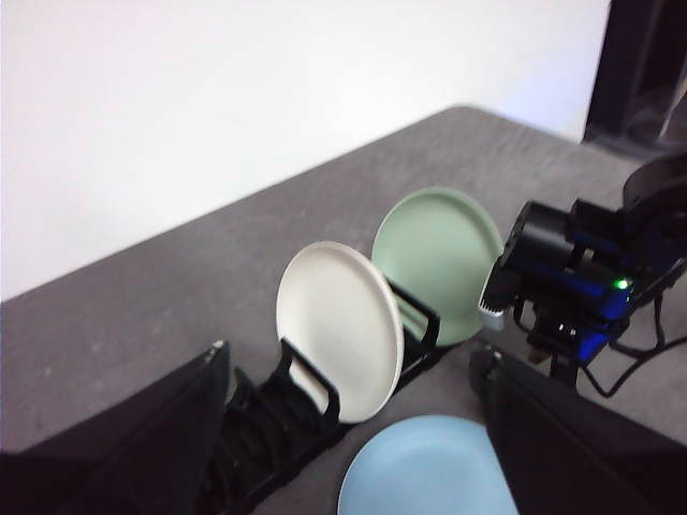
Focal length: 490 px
[request] Which is farther out, pixel (586, 16) or the rack at pixel (268, 417)? Format: JSON
[reply] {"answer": "pixel (586, 16)"}
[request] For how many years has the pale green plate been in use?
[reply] The age of the pale green plate cannot be determined from the photograph.
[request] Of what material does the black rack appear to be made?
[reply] Apparently plastic
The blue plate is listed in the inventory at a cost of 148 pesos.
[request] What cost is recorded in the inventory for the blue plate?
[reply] 148 pesos
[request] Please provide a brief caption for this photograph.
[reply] Plates, a black rack and robotic equipment on a grey table
